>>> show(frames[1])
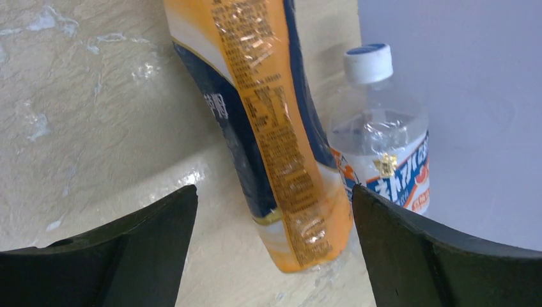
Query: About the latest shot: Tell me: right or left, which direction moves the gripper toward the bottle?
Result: right
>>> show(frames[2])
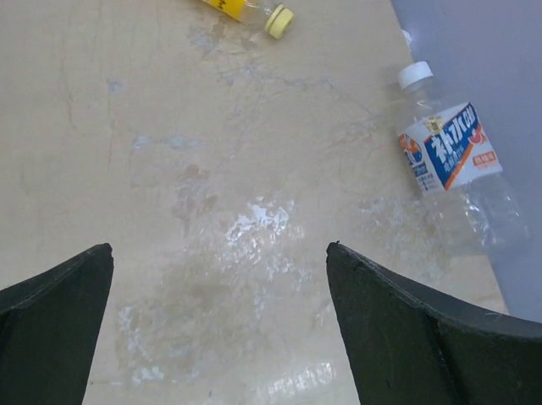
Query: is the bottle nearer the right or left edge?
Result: right
